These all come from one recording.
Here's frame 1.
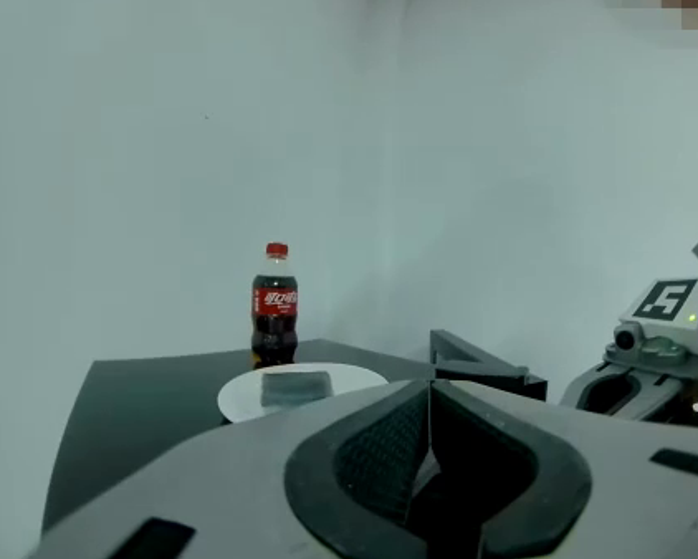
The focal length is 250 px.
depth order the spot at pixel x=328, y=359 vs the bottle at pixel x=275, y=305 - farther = The spot at pixel x=328, y=359
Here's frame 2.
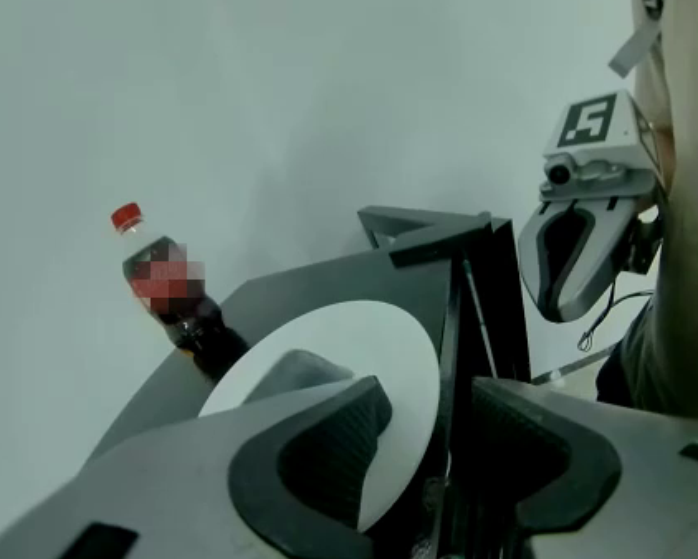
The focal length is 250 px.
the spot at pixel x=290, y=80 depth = 463 millimetres
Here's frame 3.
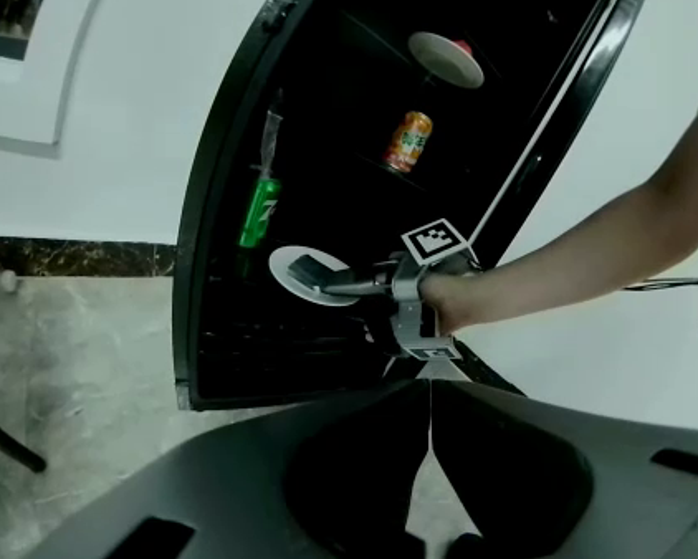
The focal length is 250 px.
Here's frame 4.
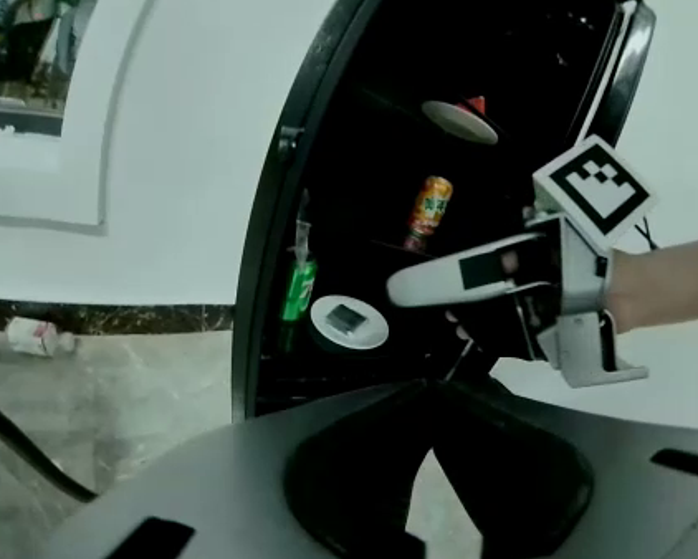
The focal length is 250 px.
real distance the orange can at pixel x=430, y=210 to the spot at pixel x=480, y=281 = 316 millimetres
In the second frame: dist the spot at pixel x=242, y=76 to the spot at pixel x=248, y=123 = 107 millimetres
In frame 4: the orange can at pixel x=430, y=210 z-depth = 422 millimetres
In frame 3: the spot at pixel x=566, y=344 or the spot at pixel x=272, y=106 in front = The spot at pixel x=272, y=106
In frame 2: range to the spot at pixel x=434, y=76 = 417 millimetres
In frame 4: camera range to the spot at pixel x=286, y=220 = 227 millimetres
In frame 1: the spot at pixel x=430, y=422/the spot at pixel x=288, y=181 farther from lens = The spot at pixel x=288, y=181
